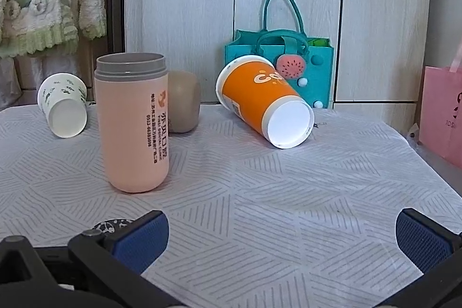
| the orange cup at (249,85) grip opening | 68 mm |
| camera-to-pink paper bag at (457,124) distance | 916 mm |
